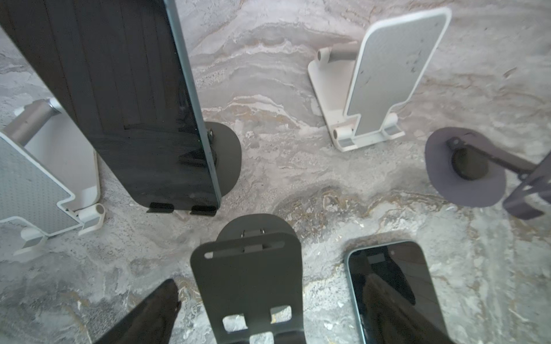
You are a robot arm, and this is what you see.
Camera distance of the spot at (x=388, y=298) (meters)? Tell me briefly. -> In camera coordinates, the spot at (x=388, y=298) has a depth of 0.076 meters.
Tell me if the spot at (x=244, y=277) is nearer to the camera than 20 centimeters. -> yep
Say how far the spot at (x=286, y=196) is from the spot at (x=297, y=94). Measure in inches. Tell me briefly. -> The straight-line distance between the spot at (x=286, y=196) and the spot at (x=297, y=94) is 4.5 inches.
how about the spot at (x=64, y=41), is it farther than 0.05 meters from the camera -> yep
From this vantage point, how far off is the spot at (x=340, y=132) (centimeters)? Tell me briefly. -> The depth of the spot at (x=340, y=132) is 19.7 centimeters.
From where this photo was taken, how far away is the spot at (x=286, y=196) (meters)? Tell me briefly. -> The spot at (x=286, y=196) is at a depth of 0.197 meters.
